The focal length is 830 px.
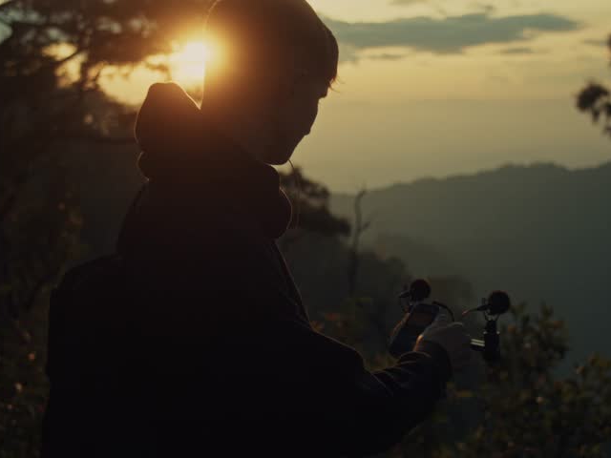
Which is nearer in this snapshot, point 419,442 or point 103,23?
point 419,442

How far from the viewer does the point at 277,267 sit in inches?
57.7

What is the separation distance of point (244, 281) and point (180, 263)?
11 cm

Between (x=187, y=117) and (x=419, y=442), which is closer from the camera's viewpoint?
(x=187, y=117)

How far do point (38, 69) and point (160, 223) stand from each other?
13.9m

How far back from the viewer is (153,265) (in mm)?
1410

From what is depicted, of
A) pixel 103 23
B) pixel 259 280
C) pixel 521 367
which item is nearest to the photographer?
pixel 259 280

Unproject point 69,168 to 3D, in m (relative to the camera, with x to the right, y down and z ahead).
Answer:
(-6.79, -1.74, 24.28)

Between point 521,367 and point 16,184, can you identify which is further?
point 16,184

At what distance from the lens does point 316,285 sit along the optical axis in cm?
4832

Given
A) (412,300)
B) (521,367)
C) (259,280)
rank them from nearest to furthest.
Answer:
(259,280) → (412,300) → (521,367)

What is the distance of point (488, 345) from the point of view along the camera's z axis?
6.05 ft

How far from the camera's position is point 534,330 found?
20.4 ft

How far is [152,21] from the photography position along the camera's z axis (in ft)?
43.0

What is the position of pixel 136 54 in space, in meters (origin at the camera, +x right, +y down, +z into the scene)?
(-2.69, -2.77, 13.37)

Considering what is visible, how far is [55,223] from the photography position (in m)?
17.9

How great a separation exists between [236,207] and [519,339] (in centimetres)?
516

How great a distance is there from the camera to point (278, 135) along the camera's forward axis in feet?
5.28

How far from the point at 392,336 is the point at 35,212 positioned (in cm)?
1752

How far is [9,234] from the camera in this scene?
56.5ft

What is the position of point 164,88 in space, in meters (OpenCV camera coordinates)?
(-0.26, -0.26, 1.56)

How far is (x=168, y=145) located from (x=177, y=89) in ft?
0.42

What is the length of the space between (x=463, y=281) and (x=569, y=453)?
61721 mm
